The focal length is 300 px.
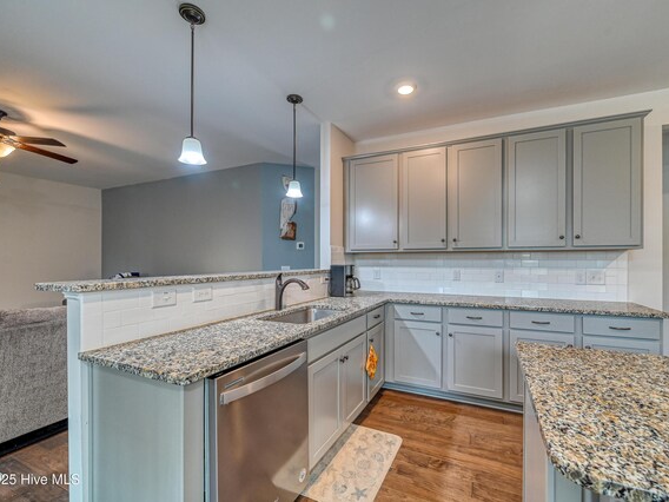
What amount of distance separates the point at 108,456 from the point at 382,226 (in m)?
2.56

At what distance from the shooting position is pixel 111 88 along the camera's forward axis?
2615 millimetres

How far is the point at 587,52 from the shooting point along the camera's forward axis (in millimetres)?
1926

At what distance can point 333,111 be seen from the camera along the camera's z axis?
287cm

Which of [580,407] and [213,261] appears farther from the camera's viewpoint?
[213,261]

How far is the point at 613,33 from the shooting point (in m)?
1.76

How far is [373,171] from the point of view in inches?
124

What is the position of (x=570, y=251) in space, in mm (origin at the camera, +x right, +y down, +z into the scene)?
(2154, 5, 2609)

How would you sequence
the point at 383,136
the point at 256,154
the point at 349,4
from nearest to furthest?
the point at 349,4
the point at 383,136
the point at 256,154

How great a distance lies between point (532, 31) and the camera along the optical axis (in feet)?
5.82

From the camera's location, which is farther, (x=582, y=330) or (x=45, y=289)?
(x=582, y=330)

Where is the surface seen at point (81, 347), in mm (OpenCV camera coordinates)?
(-1029, 394, 1298)

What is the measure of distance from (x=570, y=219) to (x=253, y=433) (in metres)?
2.73

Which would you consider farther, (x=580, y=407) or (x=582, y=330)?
(x=582, y=330)

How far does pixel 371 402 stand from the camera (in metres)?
2.60

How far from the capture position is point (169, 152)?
4140 millimetres

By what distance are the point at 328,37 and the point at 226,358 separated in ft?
6.38

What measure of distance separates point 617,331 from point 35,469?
3.91 meters

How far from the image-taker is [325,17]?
1.75m

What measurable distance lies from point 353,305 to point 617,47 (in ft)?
8.25

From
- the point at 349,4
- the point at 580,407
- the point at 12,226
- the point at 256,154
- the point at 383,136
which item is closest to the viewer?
the point at 580,407

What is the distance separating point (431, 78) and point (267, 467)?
2.69 meters

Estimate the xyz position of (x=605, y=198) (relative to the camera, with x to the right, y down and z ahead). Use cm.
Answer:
(216, -42, 226)
